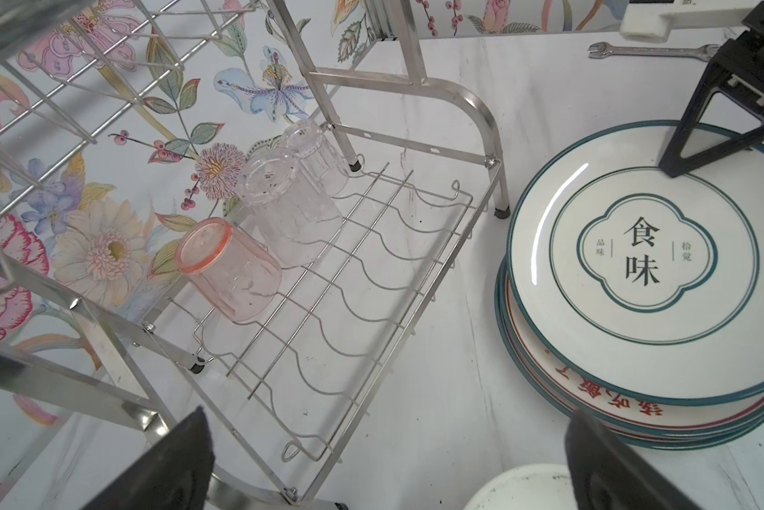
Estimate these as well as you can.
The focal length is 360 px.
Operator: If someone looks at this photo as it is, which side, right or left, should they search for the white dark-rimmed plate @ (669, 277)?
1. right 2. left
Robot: 1. right
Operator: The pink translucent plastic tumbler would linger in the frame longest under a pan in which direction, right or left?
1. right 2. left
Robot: 2. left
